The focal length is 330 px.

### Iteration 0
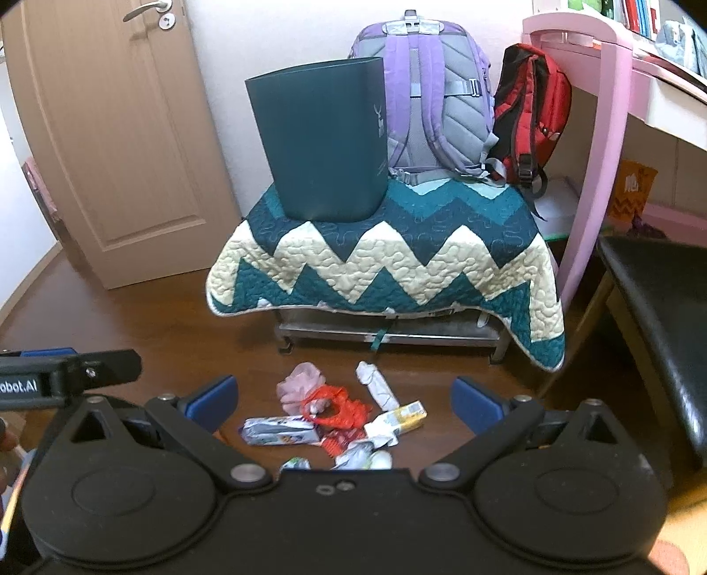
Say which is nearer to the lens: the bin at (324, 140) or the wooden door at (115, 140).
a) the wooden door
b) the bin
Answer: b)
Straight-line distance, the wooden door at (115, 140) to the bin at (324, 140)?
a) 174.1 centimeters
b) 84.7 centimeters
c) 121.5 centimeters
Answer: b)

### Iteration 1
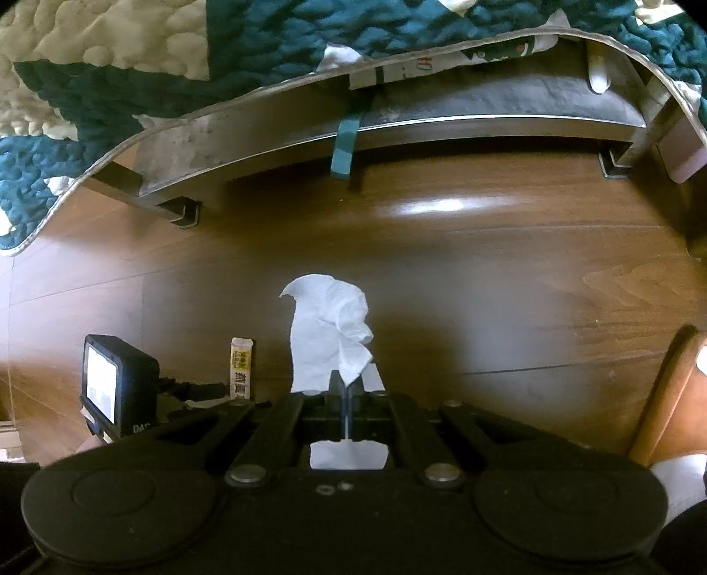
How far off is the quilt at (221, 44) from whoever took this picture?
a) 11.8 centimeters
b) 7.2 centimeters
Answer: a)
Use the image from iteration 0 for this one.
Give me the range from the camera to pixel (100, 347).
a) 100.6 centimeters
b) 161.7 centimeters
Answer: a)
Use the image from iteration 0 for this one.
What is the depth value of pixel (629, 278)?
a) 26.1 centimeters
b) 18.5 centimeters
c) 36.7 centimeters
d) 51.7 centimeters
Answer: c)
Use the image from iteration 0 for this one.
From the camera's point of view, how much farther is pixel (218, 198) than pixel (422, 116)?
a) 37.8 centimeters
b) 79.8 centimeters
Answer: a)
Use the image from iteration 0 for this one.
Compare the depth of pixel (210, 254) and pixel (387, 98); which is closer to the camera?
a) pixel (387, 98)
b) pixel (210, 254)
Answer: a)
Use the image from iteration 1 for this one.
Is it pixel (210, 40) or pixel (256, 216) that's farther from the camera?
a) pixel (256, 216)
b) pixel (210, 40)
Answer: a)
